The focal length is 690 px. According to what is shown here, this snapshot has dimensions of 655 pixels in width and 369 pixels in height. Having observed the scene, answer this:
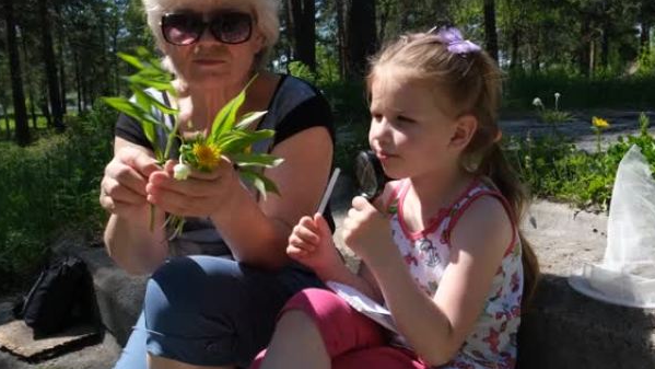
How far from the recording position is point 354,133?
14.5 ft

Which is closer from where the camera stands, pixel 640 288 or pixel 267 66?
pixel 640 288

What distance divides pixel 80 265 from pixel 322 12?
23716 millimetres

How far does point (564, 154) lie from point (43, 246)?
288cm

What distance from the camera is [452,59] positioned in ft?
5.07

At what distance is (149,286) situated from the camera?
1682 mm

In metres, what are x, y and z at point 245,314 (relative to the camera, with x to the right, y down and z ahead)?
(-0.20, 0.32, 1.68)

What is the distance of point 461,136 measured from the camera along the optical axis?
63.2 inches

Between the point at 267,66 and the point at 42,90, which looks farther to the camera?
the point at 42,90

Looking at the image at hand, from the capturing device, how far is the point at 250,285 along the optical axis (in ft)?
5.56

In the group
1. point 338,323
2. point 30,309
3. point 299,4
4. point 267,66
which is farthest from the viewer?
point 299,4

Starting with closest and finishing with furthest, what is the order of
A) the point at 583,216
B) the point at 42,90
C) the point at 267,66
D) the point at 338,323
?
the point at 338,323
the point at 267,66
the point at 583,216
the point at 42,90

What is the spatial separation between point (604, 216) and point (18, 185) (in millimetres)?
3874

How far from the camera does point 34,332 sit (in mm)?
3297

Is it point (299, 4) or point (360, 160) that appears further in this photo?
point (299, 4)

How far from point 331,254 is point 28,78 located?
1194 inches

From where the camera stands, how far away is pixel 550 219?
264cm

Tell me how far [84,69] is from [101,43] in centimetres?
180

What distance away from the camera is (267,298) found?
172 centimetres

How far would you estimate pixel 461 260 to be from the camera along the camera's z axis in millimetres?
1463

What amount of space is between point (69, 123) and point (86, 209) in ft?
18.3

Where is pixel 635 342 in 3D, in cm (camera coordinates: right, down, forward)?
(69, 35, 153)

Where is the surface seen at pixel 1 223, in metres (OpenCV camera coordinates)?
(-1.96, 0.24, 4.16)
